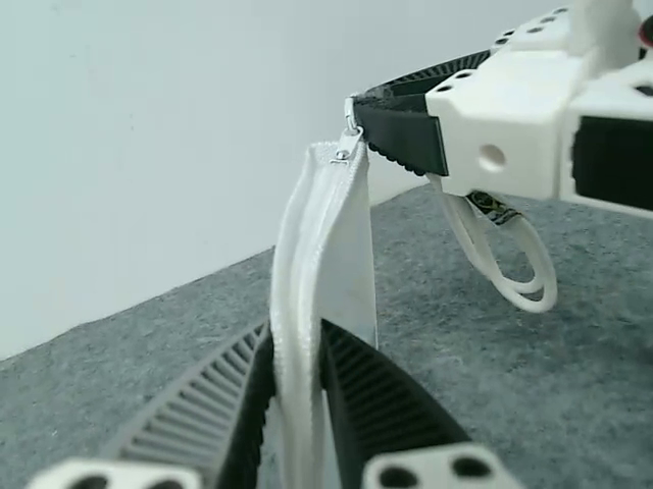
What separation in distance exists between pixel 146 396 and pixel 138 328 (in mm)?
89

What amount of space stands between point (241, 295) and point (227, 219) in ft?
0.368

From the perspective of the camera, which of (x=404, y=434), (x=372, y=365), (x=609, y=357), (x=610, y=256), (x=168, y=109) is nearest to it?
(x=404, y=434)

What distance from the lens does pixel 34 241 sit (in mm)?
456

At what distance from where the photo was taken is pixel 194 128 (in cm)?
46.2

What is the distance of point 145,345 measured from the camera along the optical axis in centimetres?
40.9

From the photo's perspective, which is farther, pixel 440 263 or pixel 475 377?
pixel 440 263

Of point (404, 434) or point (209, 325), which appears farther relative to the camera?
point (209, 325)

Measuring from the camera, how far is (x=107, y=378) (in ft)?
1.269

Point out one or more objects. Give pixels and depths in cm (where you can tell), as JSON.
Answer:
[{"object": "plain pale wall", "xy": [153, 123], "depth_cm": 44.6}, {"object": "pouch", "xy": [328, 234]}]

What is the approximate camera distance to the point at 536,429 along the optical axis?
0.888 ft

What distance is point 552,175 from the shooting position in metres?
0.133

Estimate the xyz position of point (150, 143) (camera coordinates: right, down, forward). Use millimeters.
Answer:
(-172, -104, 453)

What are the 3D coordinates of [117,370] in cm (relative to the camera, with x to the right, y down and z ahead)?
(-17.6, 10.3, 39.2)

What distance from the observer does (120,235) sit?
0.481m

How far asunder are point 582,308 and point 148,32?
42.3cm

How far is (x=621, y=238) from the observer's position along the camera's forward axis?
38.0 centimetres
